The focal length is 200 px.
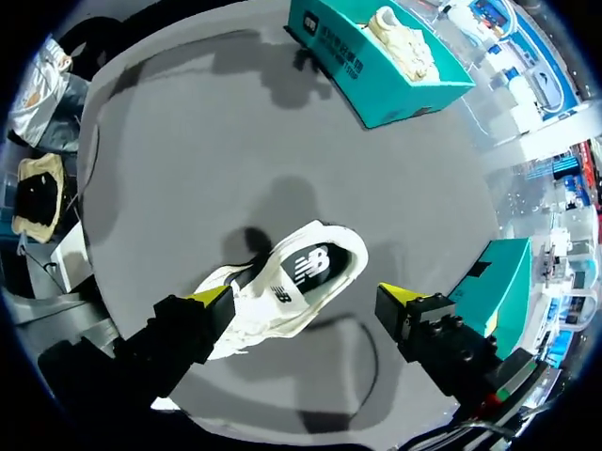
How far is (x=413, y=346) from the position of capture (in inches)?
2.36

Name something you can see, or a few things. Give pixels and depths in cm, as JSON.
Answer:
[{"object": "white shoe", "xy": [283, 283], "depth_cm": 19.2}]

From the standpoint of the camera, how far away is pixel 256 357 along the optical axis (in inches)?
10.25

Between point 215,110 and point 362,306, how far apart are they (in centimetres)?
42.3

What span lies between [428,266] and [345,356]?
0.233 m

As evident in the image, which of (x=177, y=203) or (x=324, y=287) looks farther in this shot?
(x=177, y=203)

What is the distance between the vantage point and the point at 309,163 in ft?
1.012

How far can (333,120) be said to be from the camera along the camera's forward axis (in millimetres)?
325

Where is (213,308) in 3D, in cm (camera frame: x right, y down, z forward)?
(-4.2, 4.3, 7.8)

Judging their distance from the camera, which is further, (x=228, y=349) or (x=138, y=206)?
(x=138, y=206)

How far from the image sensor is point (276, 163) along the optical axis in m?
0.299

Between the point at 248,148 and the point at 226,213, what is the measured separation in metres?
0.107

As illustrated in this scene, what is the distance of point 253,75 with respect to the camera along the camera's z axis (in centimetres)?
30.9

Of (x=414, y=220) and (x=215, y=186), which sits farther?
(x=414, y=220)

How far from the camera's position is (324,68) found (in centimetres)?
33.7

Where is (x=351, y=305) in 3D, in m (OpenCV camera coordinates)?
(0.075, 0.146, 0.298)

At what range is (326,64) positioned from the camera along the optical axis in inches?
12.55

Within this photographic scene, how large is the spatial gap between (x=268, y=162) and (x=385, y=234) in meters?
0.225
